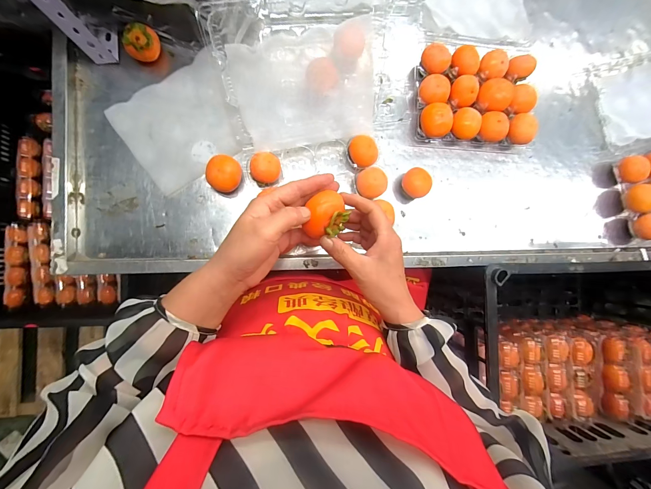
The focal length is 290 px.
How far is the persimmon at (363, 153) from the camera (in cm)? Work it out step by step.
Opposite edges: (363, 134), (363, 168)
Real size: about 5.5 cm
Size in the image = 168 - 134 = 34 px
Depth = focal length * real size / size in the image = 290 * 5.5 / 34 = 46.9 cm
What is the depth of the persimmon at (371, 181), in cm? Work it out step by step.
Opposite edges: (371, 166), (371, 199)
Real size: about 5.3 cm
Size in the image = 199 - 166 = 33 px
Depth = focal length * real size / size in the image = 290 * 5.3 / 33 = 46.6 cm
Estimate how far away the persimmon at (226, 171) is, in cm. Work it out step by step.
Opposite edges: (223, 154), (223, 194)
Real size: about 6.1 cm
Size in the image = 194 - 154 = 40 px
Depth = focal length * real size / size in the image = 290 * 6.1 / 40 = 44.2 cm
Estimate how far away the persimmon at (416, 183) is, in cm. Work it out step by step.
Opposite edges: (415, 167), (415, 199)
Real size: about 5.3 cm
Size in the image = 199 - 167 = 32 px
Depth = focal length * real size / size in the image = 290 * 5.3 / 32 = 48.0 cm
